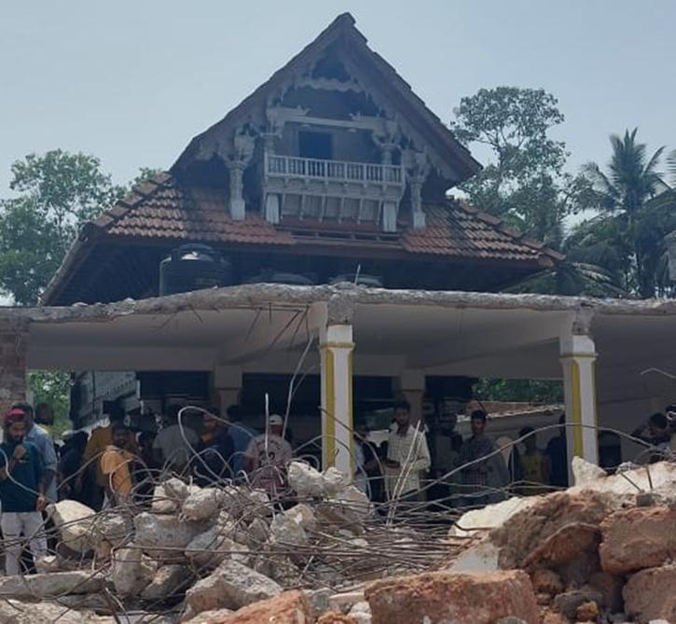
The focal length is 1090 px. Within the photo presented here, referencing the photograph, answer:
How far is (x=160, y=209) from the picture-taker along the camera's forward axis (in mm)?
13977

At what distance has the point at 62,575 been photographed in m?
6.74

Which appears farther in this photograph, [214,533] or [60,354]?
[60,354]

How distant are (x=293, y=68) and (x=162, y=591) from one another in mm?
9343

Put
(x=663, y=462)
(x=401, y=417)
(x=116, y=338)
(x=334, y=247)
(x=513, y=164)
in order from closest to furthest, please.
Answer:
(x=663, y=462), (x=401, y=417), (x=116, y=338), (x=334, y=247), (x=513, y=164)

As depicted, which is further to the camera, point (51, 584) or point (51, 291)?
point (51, 291)

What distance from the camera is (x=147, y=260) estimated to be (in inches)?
562

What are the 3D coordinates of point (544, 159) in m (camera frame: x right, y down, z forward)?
(5.95, -4.39, 31.61)

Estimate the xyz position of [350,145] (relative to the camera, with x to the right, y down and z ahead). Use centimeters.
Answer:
(17, -230, 1513)

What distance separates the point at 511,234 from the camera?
15.8 m

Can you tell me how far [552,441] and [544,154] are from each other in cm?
2118

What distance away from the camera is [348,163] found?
1473 cm

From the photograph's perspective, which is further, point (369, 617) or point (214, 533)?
point (214, 533)

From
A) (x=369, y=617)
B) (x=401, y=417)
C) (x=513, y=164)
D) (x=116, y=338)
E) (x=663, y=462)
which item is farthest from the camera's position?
(x=513, y=164)

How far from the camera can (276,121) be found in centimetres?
1437

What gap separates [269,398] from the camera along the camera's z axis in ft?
45.2

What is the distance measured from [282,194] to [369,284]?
8.38 feet

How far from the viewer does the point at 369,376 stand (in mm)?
14219

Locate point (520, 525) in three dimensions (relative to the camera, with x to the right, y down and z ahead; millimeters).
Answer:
(848, 991, 5078)

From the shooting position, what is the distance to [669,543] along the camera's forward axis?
4590 mm

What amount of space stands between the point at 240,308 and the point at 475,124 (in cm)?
2360

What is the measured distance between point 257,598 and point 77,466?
16.5 ft

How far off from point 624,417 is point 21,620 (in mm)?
11339
